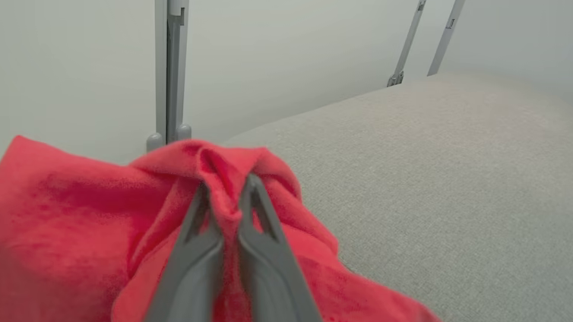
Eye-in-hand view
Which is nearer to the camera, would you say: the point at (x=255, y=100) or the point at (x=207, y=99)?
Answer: point at (x=207, y=99)
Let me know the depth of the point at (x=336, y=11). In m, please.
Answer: 1.07
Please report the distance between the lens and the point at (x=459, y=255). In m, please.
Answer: 0.43
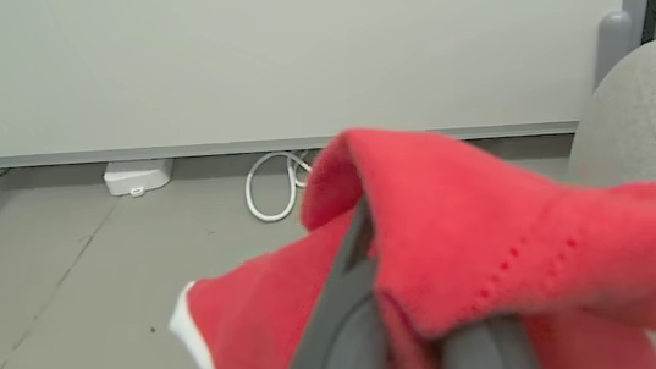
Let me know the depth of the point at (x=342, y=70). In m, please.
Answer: 0.79
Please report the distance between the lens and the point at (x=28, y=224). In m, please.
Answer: 0.97
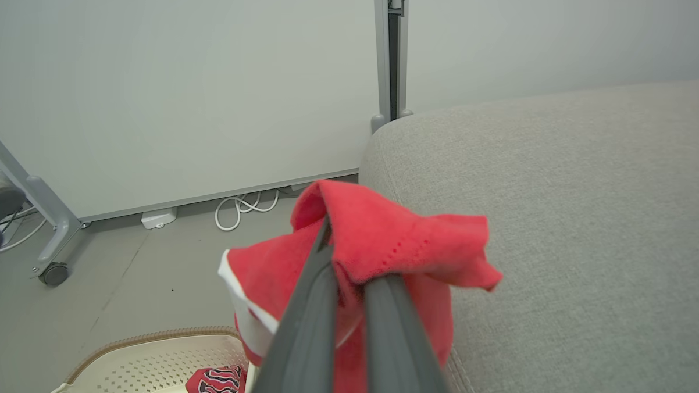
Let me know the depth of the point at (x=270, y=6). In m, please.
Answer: 0.58
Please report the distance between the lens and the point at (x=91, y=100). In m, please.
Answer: 0.64
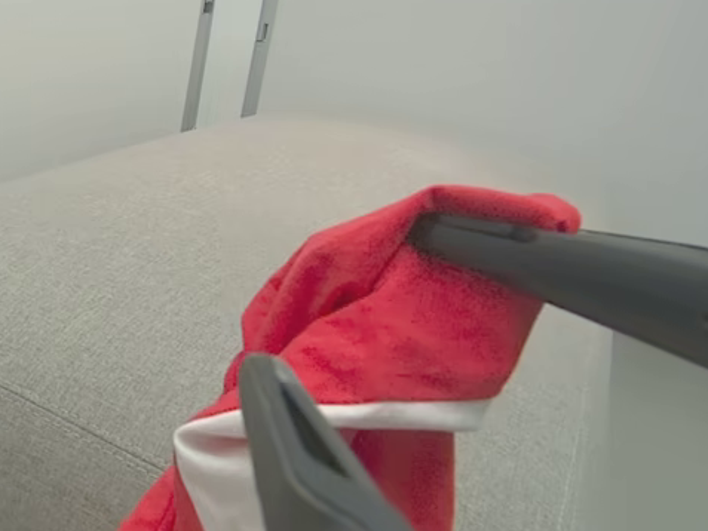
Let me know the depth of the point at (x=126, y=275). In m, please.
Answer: 0.46
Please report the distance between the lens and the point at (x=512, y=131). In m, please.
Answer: 1.40
